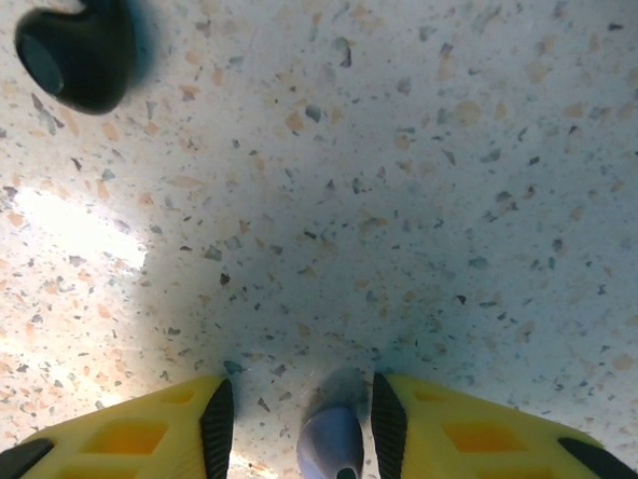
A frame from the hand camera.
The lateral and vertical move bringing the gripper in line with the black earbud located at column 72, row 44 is 0.03 m left and 0.07 m up.
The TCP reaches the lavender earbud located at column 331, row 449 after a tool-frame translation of 0.01 m right, 0.00 m down and 0.01 m back.
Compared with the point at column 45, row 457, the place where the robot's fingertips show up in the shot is higher.
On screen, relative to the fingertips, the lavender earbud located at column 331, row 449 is lower.
